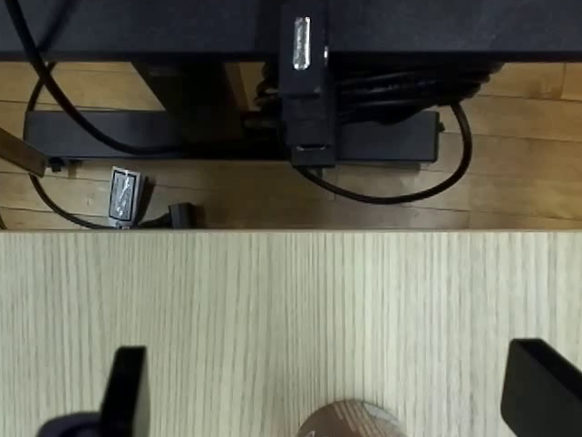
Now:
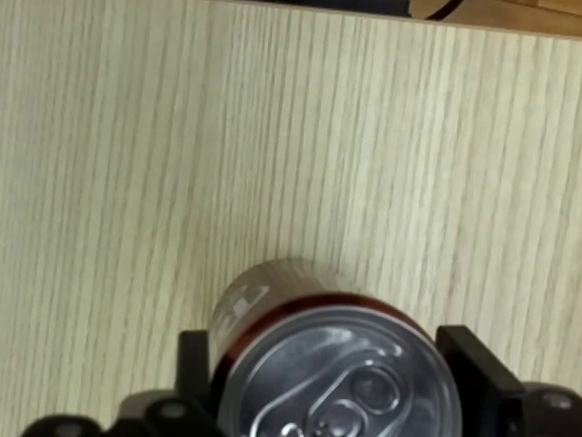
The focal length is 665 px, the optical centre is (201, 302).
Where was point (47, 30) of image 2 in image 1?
[157, 264]
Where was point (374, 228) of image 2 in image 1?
[406, 380]
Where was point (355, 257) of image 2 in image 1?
[395, 402]
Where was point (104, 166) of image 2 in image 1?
[203, 353]
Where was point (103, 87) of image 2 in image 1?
[198, 298]
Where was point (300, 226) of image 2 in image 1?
[350, 381]
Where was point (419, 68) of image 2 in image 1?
[424, 263]
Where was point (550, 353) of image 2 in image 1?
out of view
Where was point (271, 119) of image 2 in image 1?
[320, 309]
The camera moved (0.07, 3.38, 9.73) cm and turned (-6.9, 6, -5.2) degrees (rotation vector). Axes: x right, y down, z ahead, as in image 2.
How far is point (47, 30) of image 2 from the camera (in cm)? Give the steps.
Match in image 1: (157, 264)
Lens distortion: small
Corrected for the turn = (157, 264) rotated by (6.9, -6, 5.2) degrees = (93, 175)
Disparity in y = 175 − 30 = 145 px
Pixels from centre = 175 − 302 = -127 px
Depth = (focal length × move down − pixels from centre × move ahead) ÷ disparity = (665 × 3.38 − (-127) × 9.73) ÷ 145 = (2247.7 − (-1235.71)) ÷ 145 = 3483.41 ÷ 145 = 24.0 cm
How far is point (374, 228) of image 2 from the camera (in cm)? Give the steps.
Match in image 1: (406, 380)
Lens distortion: small
Corrected for the turn = (406, 380) rotated by (6.9, -6, 5.2) degrees = (327, 313)
Disparity in y = 313 − 228 = 85 px
Pixels from centre = 313 − 302 = 11 px
Depth = (focal length × move down − pixels from centre × move ahead) ÷ disparity = (665 × 3.38 − 11 × 9.73) ÷ 85 = (2247.7 − 107.03) ÷ 85 = 2140.67 ÷ 85 = 25.2 cm
